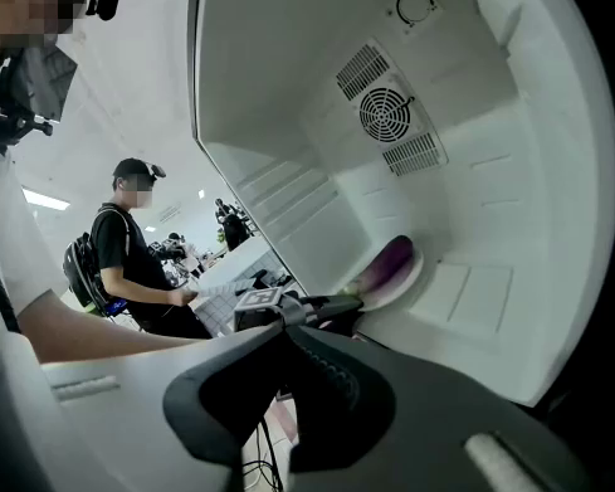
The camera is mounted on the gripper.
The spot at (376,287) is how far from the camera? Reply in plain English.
From the lens, the spot at (376,287) is about 30.8 centimeters away.
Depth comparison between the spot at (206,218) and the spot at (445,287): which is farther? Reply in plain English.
Comparing the spot at (206,218) with the spot at (445,287), the object at greater depth is the spot at (206,218).
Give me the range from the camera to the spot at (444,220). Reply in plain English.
The distance from the camera to the spot at (444,220) is 29.0 centimeters.
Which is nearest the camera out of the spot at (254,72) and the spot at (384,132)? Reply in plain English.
The nearer to the camera, of the spot at (254,72) and the spot at (384,132), is the spot at (254,72).
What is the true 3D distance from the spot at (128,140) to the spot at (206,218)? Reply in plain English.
The spot at (128,140) and the spot at (206,218) are 247.4 centimeters apart.
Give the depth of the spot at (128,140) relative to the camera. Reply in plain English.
The image puts the spot at (128,140) at a depth of 239.8 centimeters.
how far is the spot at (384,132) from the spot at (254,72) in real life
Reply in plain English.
The segment joining the spot at (254,72) and the spot at (384,132) has a length of 21.0 centimeters.
